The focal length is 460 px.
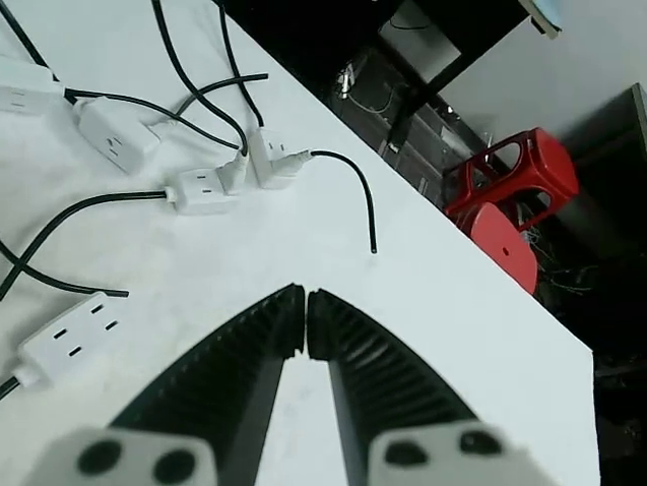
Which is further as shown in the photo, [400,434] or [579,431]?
[579,431]

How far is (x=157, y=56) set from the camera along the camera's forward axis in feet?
1.063

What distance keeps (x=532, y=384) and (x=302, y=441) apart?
25.6cm

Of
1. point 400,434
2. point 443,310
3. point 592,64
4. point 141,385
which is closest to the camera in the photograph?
point 400,434

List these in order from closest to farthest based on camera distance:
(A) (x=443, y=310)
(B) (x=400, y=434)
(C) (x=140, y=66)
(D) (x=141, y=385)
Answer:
(B) (x=400, y=434)
(D) (x=141, y=385)
(C) (x=140, y=66)
(A) (x=443, y=310)

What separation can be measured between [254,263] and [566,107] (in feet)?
6.551

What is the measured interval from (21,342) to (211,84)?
0.208 metres

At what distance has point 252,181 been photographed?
0.332m

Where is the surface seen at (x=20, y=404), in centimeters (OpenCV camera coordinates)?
(-14.2, 7.6, 21.7)

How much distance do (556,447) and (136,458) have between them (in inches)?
17.80

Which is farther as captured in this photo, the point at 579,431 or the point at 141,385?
the point at 579,431

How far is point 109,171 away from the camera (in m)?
0.277

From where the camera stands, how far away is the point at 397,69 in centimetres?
186.1

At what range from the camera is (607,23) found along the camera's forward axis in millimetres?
1639

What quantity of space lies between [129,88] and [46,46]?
51mm

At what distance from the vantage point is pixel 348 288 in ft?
1.143

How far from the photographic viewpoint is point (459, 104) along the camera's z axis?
2.104 meters

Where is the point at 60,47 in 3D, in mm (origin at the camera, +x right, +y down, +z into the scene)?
(-162, -121, 286)

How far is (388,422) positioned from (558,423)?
430mm

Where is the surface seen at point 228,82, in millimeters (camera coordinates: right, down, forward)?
(-72, -121, 348)

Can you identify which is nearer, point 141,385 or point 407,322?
point 141,385

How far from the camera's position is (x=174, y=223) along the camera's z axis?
0.289 meters

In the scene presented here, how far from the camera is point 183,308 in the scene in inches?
10.80
